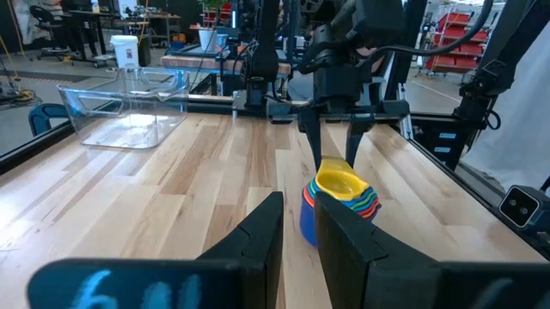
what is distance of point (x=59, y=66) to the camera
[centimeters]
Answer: Depth: 413.1 centimeters.
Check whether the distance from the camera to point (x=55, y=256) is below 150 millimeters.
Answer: No.
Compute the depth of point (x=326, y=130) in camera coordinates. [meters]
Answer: Roughly 0.686 meters.
